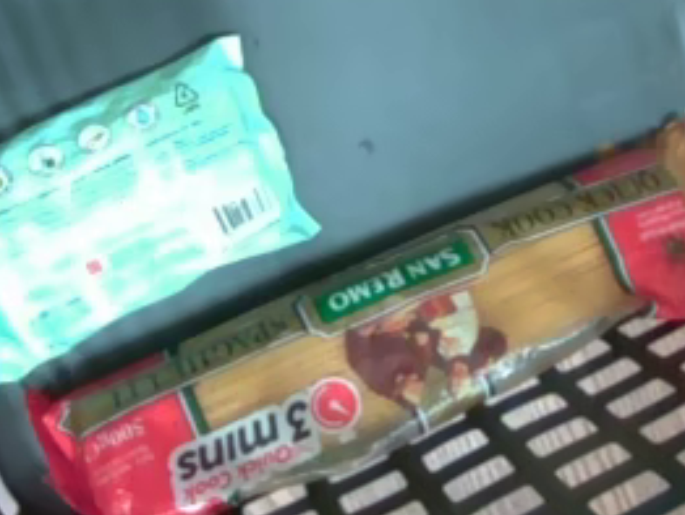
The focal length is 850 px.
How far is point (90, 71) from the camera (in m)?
0.324
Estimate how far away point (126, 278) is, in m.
0.315
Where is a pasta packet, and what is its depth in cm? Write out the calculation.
Position in the image: (291, 393)
Endpoints: (349, 270), (422, 429)
Apparent size = √((422 − 349)² + (429 − 270)²) = 175 px
Real size ≈ 6.8 cm
Depth = focal length × real size ÷ apparent size = 850 × 6.8 ÷ 175 = 33.0 cm
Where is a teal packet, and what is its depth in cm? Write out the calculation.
Position in the image: (134, 194)
Endpoints: (63, 113), (150, 303)
Apparent size = √((150 − 63)² + (303 − 113)²) = 209 px
Real size ≈ 7.7 cm
Depth = focal length × real size ÷ apparent size = 850 × 7.7 ÷ 209 = 31.3 cm
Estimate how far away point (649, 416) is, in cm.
31.9
